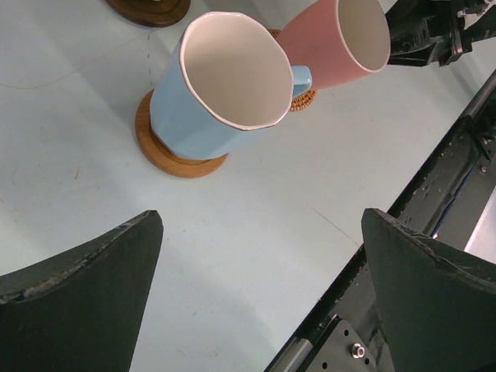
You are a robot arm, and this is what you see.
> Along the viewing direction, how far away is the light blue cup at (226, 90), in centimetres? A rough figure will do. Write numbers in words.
Twenty-seven centimetres.
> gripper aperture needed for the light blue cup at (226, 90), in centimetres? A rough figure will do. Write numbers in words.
Seven centimetres.
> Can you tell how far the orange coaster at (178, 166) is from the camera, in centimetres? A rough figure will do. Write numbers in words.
Thirty centimetres.
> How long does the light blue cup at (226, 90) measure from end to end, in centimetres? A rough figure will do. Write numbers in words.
Eleven centimetres.
